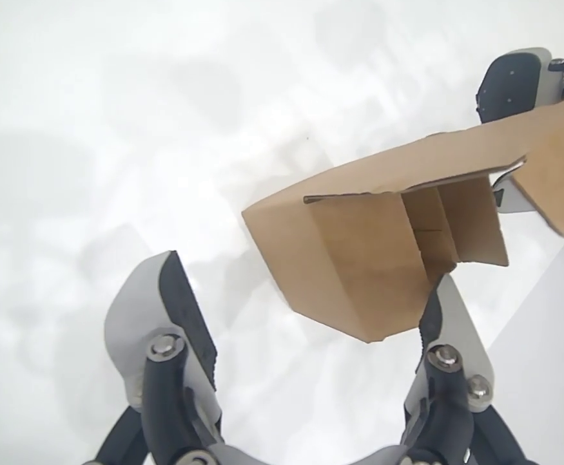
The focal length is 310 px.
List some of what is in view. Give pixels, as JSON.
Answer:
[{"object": "carton", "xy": [378, 264]}]

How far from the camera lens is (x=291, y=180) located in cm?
21.7

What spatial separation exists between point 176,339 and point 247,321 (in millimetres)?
122

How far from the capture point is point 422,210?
0.172m

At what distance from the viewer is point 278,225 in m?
0.161

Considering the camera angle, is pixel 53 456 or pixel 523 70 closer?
pixel 53 456

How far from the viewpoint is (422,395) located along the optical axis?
7.6 centimetres

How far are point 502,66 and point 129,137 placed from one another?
23.5cm

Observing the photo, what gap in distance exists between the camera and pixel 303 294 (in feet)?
0.581

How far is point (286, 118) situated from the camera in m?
0.216

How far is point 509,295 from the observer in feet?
1.164

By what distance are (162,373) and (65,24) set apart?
7.05 inches

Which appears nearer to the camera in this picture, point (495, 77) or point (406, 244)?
point (406, 244)

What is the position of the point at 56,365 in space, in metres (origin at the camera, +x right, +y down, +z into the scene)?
(-0.117, 0.068, 0.156)

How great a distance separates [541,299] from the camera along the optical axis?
1.814 metres

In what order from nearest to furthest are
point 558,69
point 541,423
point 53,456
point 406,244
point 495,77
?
1. point 406,244
2. point 53,456
3. point 558,69
4. point 495,77
5. point 541,423

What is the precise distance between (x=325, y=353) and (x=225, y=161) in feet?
0.516

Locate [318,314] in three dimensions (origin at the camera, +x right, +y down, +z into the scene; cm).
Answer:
(2.1, 4.6, 17.0)
